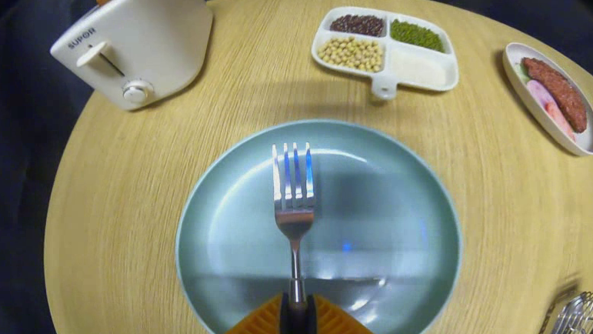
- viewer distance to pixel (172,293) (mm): 178
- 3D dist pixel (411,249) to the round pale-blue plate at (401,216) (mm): 29
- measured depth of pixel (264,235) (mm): 182
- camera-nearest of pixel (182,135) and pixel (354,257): pixel (354,257)
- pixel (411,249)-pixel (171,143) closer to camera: pixel (411,249)
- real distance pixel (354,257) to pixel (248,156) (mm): 117
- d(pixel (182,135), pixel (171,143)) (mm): 15
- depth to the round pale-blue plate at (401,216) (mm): 172
